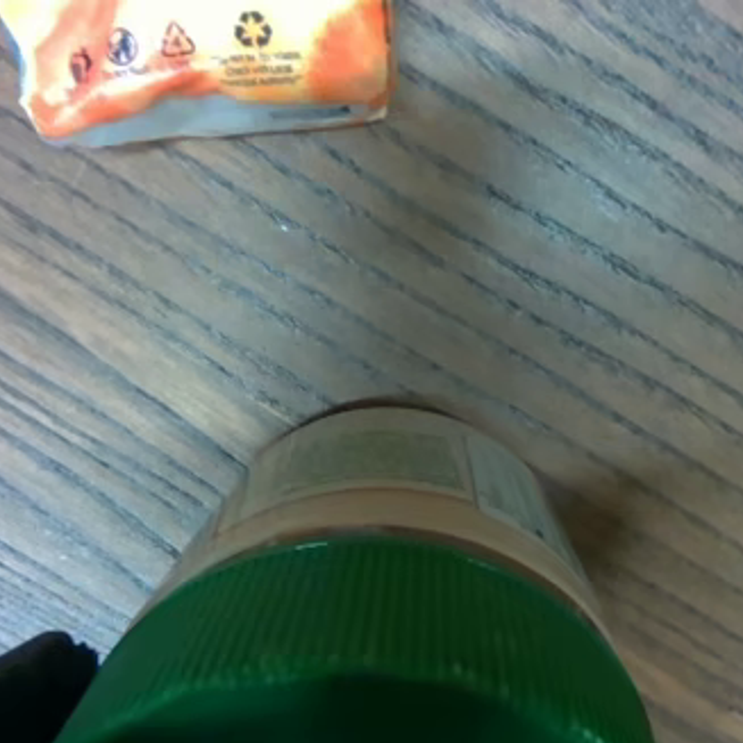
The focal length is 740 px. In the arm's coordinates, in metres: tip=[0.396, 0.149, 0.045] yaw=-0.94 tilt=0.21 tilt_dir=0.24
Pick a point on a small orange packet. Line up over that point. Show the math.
Small orange packet: at (146, 69)
Going straight down, the gripper lands at: (446, 522)
Gap right in the picture ≈ -0.041 m
Gap up in the picture ≈ 0.076 m
Picture right, in the arm's axes = (cos(yaw), sin(yaw)) = (cos(-0.94), sin(-0.94)) = (0.590, -0.808)
Picture up, in the arm's axes = (-sin(yaw), cos(yaw)) = (0.808, 0.590)
Move = gap right × picture right + gap up × picture up = -0.041 × (0.590, -0.808) + 0.076 × (0.808, 0.590) = (0.037, 0.078) m
Target = tip + move = (0.396, 0.149) + (0.037, 0.078) = (0.433, 0.227) m
Distance to move = √(0.037² + 0.078²) = 0.086 m
Lined up already (within 0.02 m)? 0.086 ≥ 0.02, so no
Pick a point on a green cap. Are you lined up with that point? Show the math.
Green cap: at (360, 678)
Going straight down, the gripper lands at: (446, 522)
Gap right in the picture ≈ -0.011 m
Gap up in the picture ≈ 0.019 m (as if seen from straight overhead; perspective puts the point's pixel below the landing spot)
Picture right, in the arm's axes = (cos(yaw), sin(yaw)) = (cos(-0.94), sin(-0.94)) = (0.590, -0.808)
Picture up, in the arm's axes = (-sin(yaw), cos(yaw)) = (0.808, 0.590)
Move = gap right × picture right + gap up × picture up = -0.011 × (0.590, -0.808) + 0.019 × (0.808, 0.590) = (0.009, 0.020) m
Target = tip + move = (0.396, 0.149) + (0.009, 0.020) = (0.405, 0.169) m
Distance to move = √(0.009² + 0.020²) = 0.022 m
Lined up (within 0.02 m)? 0.022 ≥ 0.02, so no
